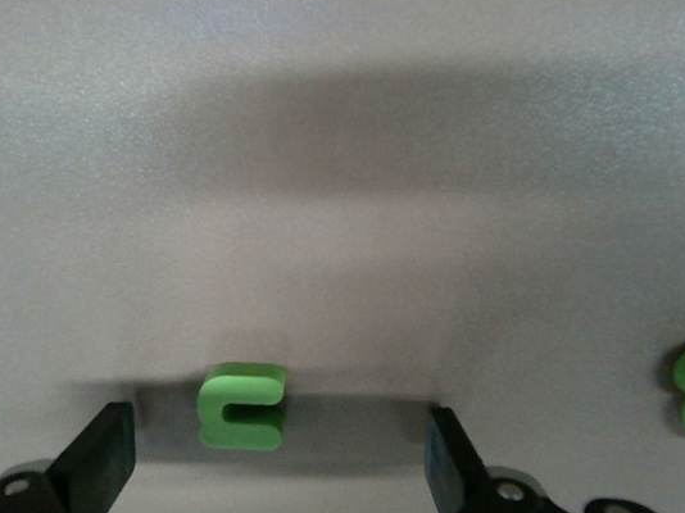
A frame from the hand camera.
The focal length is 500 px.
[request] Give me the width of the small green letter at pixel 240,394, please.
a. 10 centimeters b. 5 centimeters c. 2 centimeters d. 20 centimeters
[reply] c.
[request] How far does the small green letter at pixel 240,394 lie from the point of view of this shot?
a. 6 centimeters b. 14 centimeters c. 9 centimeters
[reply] b.
